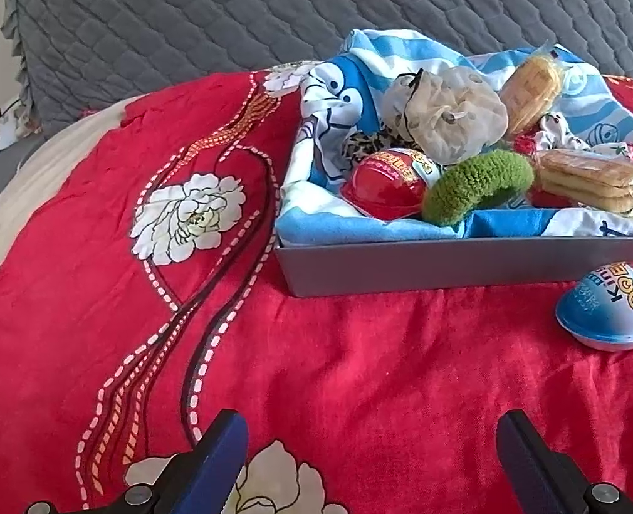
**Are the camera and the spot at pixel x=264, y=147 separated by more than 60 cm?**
No

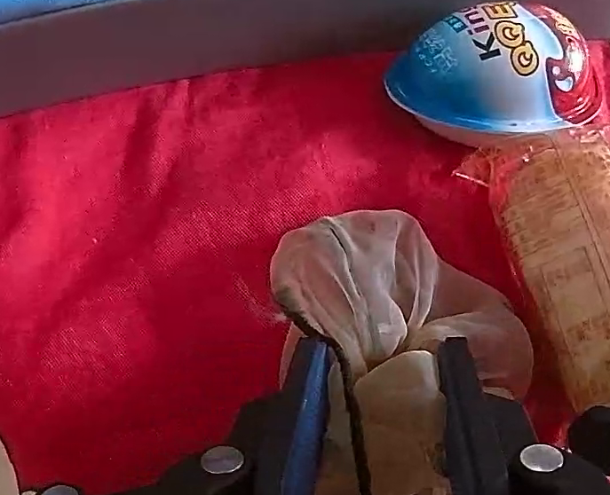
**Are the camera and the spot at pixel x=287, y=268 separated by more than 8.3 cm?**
Yes

